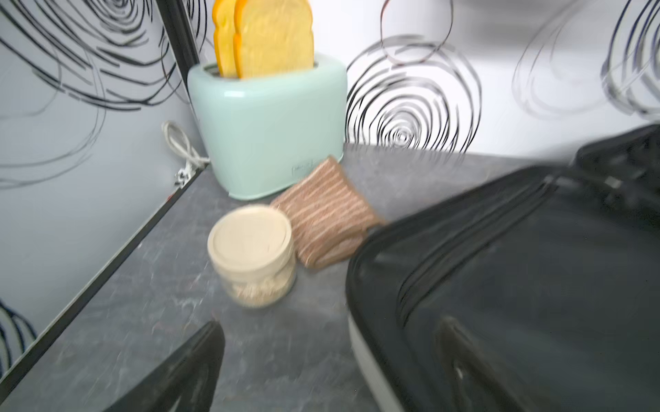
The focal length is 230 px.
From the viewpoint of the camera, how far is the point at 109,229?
0.312m

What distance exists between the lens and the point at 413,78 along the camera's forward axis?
439mm

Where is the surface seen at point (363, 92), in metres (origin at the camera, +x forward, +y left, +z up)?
(0.464, -0.070, 0.216)

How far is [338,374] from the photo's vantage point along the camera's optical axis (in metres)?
0.209

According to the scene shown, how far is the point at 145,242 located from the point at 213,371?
0.955ft

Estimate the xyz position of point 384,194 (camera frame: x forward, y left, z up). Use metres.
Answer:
(0.394, -0.096, 0.020)

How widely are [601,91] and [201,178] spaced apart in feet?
2.361

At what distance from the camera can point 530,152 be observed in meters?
0.482

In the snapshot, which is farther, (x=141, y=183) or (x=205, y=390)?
(x=141, y=183)

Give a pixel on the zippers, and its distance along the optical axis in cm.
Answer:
(351, 285), 16.9 cm

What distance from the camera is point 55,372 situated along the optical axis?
0.200m

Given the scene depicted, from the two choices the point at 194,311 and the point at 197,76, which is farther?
the point at 197,76

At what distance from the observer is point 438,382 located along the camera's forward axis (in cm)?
13.1

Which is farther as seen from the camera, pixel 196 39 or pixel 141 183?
pixel 196 39

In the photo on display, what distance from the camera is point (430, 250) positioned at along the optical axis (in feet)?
0.673

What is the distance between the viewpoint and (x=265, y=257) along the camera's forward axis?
0.210 meters

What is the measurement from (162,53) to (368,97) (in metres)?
0.369

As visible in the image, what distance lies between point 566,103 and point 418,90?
0.268 meters
